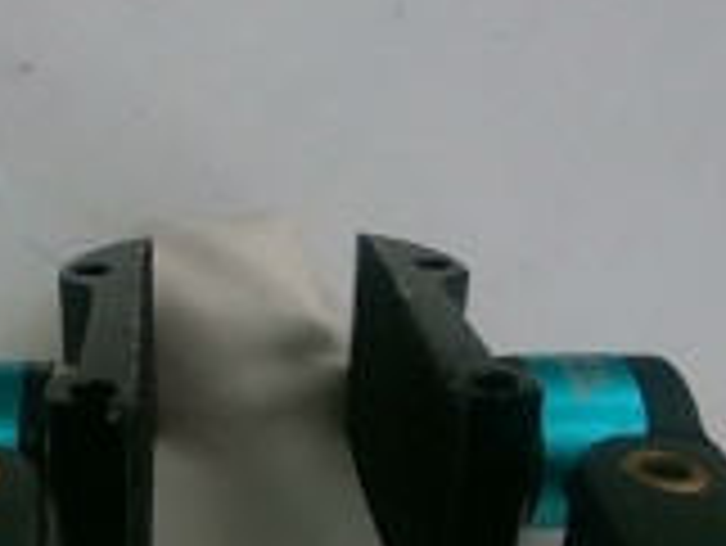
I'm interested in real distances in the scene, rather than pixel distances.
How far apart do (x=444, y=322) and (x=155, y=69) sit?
0.259 feet

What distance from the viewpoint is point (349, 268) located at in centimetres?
14.2

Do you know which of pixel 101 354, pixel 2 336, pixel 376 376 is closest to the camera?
pixel 101 354

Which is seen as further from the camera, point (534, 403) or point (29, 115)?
point (29, 115)

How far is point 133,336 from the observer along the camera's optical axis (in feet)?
0.288

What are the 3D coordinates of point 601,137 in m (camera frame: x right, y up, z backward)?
(0.036, 0.021, -0.168)

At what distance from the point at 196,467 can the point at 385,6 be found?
90 mm

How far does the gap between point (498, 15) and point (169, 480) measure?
10.1 cm

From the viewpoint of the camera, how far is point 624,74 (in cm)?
17.5

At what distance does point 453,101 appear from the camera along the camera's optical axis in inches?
6.46

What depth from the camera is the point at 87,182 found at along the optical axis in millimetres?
142

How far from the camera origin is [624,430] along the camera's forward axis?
0.297ft

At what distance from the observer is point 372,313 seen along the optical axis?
0.109m

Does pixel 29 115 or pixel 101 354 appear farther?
pixel 29 115

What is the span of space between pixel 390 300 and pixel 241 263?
0.104 ft

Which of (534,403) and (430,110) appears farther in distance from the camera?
(430,110)

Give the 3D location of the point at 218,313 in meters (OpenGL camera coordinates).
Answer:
(-0.018, -0.005, -0.123)

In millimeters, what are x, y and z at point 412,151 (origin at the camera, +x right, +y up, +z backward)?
(7, 18, -158)

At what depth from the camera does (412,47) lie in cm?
16.8

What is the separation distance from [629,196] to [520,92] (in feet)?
0.078

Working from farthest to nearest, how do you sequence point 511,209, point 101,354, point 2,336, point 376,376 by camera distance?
point 511,209, point 2,336, point 376,376, point 101,354

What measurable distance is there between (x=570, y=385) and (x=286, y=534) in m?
0.045

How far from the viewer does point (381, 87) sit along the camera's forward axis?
0.532ft
